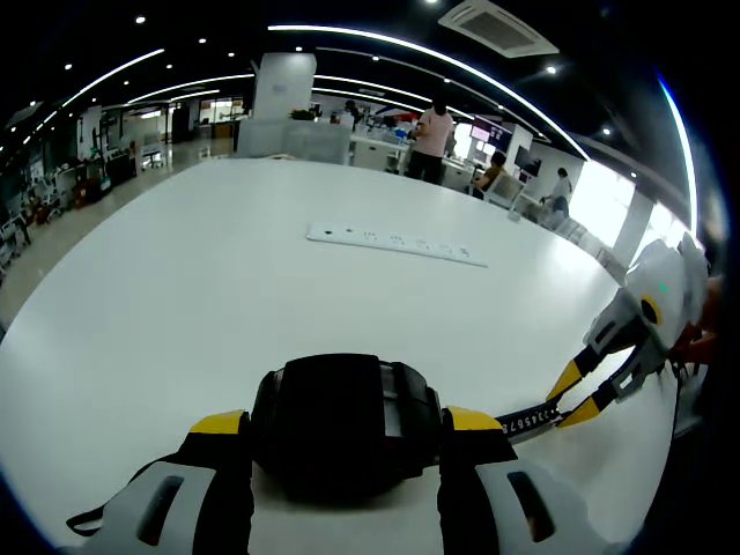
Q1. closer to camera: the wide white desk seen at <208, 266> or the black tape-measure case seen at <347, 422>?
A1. black tape-measure case

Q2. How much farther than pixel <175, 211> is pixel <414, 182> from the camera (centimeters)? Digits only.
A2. 47.4

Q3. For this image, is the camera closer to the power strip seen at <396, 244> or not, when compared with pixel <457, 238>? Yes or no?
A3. Yes.

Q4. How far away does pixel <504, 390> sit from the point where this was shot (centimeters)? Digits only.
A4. 18.2

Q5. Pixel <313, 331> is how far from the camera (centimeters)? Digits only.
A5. 19.9

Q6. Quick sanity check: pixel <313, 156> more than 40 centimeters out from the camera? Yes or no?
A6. Yes.

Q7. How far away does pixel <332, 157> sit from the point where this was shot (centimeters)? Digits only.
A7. 87.0

